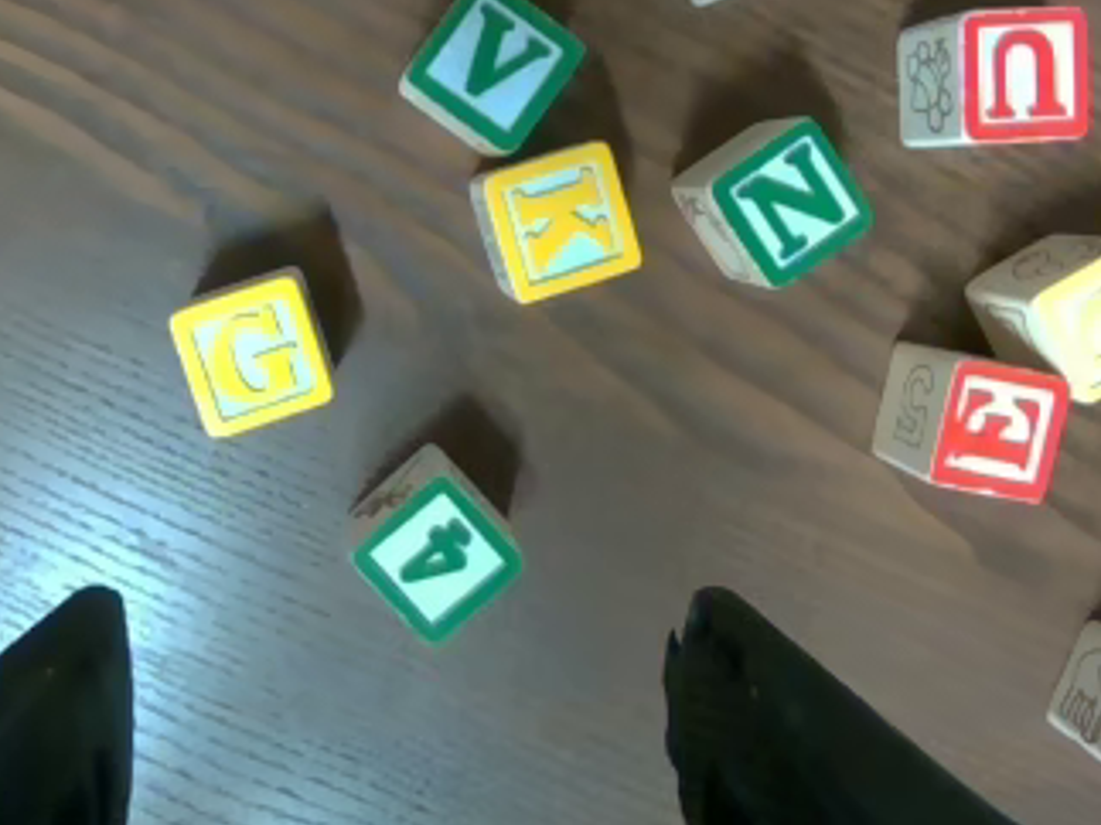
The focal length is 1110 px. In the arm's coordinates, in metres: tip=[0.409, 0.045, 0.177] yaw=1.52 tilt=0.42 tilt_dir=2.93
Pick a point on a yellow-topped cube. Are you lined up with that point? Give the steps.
Yellow-topped cube: pixel (243, 328)
Where the gripper would land: (339, 382)
Gap right in the image ≈ -0.022 m
Gap up in the image ≈ 0.012 m
Image right, in the arm's axes = (cos(yaw), sin(yaw)) = (cos(1.52), sin(1.52)) = (0.051, 0.999)
Image up, in the arm's axes = (-sin(yaw), cos(yaw)) = (-0.999, 0.051)
Move = gap right × image right + gap up × image up = -0.022 × (0.051, 0.999) + 0.012 × (-0.999, 0.051) = (-0.013, -0.021) m
New position = tip + move = (0.409, 0.045) + (-0.013, -0.021) = (0.396, 0.024) m
Length of the move = √((-0.013)² + (-0.021)²) = 0.025 m
Lined up (within 0.02 m)? 0.025 ≥ 0.02, so no
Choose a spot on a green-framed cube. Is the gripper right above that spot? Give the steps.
Green-framed cube: pixel (495, 66)
Where the gripper would land: (339, 382)
Gap right in the image ≈ 0.033 m
Gap up in the image ≈ 0.071 m
Image right, in the arm's axes = (cos(yaw), sin(yaw)) = (cos(1.52), sin(1.52)) = (0.051, 0.999)
Image up, in the arm's axes = (-sin(yaw), cos(yaw)) = (-0.999, 0.051)
Move = gap right × image right + gap up × image up = 0.033 × (0.051, 0.999) + 0.071 × (-0.999, 0.051) = (-0.069, 0.037) m
New position = tip + move = (0.409, 0.045) + (-0.069, 0.037) = (0.340, 0.082) m
Length of the move = √((-0.069)² + 0.037²) = 0.078 m
Lined up (within 0.02 m)? 0.078 ≥ 0.02, so no
